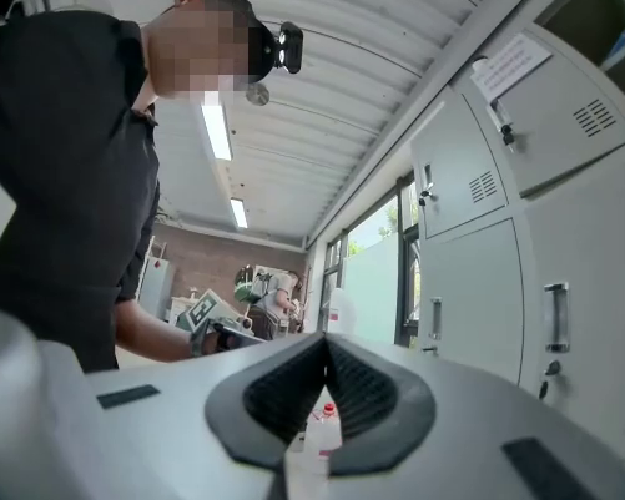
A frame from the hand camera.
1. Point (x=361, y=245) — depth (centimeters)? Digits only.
289.1
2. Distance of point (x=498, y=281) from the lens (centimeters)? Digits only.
27.4
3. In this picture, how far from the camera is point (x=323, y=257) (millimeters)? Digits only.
4281
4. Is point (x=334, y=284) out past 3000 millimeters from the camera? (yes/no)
yes
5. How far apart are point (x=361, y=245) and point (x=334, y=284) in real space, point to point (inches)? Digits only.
44.9
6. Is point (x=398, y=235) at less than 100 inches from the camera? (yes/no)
yes
